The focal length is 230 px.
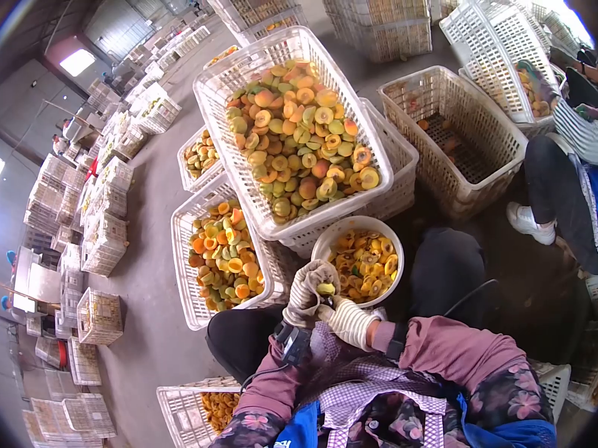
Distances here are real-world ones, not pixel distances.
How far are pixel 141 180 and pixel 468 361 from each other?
242.6 centimetres

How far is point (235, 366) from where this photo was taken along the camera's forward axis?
0.39 m

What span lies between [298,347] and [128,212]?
2.10 m

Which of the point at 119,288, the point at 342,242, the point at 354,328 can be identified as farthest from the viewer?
the point at 119,288

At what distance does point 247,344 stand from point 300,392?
154 millimetres

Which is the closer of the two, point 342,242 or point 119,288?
point 342,242

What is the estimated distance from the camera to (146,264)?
4.172ft

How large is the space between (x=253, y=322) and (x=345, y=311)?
0.23 metres

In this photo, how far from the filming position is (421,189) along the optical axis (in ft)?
2.79

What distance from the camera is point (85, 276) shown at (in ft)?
6.10

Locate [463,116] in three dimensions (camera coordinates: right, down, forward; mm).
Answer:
(683, -453, 690)

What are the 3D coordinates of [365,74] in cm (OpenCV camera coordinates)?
(44.2, -100.1, 124.7)

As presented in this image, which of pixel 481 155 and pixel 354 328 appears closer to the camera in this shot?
pixel 354 328

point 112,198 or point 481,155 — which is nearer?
point 481,155

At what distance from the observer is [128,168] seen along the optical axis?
1.96 metres

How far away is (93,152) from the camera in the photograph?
3.42 metres

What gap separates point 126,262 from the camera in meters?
1.44

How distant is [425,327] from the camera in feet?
0.93

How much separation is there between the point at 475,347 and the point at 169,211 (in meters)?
1.59

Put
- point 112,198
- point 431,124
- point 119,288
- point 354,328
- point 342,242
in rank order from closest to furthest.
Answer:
point 354,328
point 342,242
point 431,124
point 119,288
point 112,198

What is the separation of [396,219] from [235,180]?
899mm

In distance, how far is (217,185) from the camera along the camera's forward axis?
0.87 meters

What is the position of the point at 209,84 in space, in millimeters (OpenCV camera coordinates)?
(-266, -418, 555)
